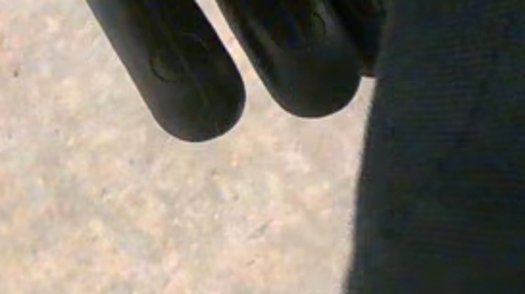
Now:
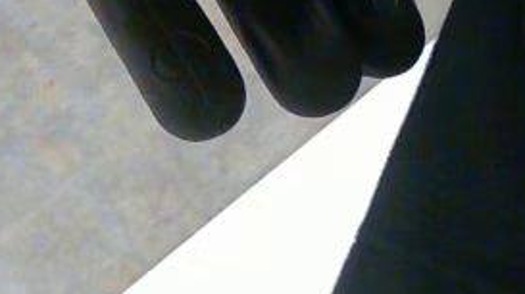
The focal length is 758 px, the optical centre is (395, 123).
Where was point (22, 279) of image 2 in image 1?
out of view
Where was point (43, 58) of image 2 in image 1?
[108, 225]
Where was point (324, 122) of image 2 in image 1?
out of view
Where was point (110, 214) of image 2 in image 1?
out of view
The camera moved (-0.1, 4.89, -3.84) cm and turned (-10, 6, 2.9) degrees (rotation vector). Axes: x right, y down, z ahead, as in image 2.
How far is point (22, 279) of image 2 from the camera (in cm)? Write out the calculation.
Match in image 1: out of view, so can't triangulate
Depth by eye ≈ 71.3 cm
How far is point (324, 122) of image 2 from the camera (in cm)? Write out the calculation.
Match in image 1: out of view, so can't triangulate
Depth by eye ≈ 79.5 cm
